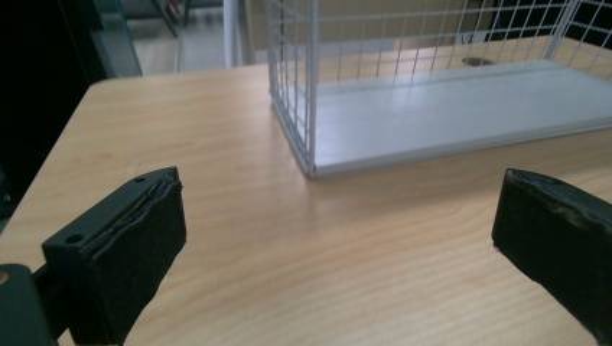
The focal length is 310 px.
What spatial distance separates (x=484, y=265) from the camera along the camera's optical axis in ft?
0.610

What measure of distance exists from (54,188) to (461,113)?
0.378 m

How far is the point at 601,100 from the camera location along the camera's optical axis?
1.183 ft

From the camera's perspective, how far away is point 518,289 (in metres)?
0.174

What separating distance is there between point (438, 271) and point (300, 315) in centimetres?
8.4

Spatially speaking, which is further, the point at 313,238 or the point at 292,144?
the point at 292,144

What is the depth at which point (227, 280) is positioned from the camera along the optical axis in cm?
17.7

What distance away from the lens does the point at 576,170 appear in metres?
0.261

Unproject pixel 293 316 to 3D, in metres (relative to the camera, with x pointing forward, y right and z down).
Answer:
(0.161, -0.006, 0.075)

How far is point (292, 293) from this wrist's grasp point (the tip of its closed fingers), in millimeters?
85

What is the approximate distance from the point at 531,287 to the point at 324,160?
0.159 meters

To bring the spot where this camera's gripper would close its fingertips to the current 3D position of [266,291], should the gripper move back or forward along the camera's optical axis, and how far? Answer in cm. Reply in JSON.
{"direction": "forward", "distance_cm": 5.9}

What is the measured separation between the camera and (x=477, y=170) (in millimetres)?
259

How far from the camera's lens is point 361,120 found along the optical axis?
1.035ft

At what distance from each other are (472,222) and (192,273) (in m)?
0.185

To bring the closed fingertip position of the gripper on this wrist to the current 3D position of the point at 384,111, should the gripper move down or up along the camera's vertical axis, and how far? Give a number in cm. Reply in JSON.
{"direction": "up", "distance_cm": 7.1}

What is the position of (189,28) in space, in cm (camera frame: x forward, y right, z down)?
(337.3, -124.5, -156.9)

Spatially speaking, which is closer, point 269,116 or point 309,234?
point 309,234

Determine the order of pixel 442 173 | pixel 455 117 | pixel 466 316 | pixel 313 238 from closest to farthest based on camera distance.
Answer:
pixel 466 316, pixel 313 238, pixel 442 173, pixel 455 117

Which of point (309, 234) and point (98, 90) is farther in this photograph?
point (98, 90)

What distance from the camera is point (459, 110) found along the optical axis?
0.336 m

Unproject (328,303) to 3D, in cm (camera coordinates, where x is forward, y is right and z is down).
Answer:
(16.7, 1.3, 7.0)

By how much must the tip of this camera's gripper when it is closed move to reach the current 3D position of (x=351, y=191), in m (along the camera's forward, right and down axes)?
(0.125, 0.025, 0.007)

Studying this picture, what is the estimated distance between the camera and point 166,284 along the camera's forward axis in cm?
17.4

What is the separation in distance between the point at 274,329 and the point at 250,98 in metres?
0.265

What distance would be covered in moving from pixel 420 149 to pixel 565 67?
0.358 meters

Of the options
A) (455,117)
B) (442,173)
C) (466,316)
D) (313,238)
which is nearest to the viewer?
(466,316)
